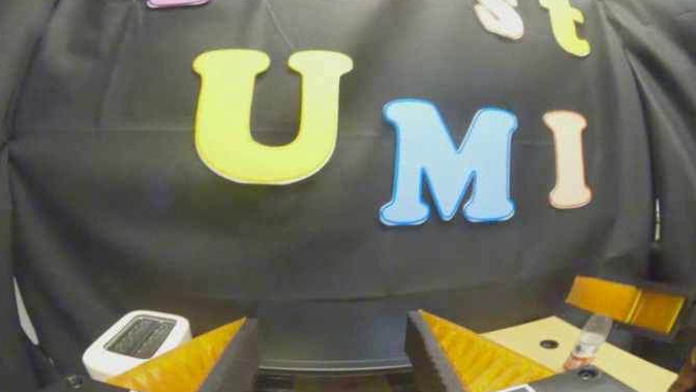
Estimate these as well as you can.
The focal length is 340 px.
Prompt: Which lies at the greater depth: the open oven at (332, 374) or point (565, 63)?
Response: point (565, 63)

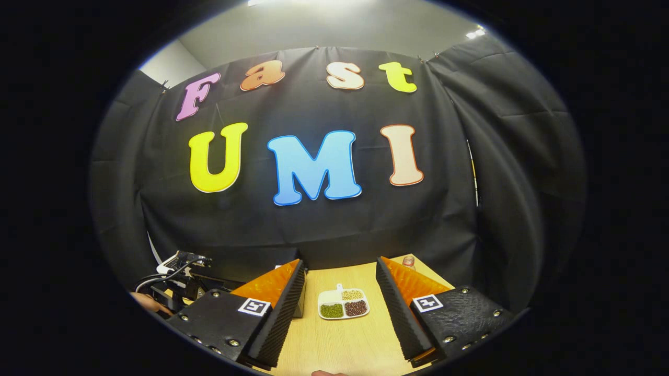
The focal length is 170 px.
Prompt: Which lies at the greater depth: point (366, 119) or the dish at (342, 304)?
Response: point (366, 119)

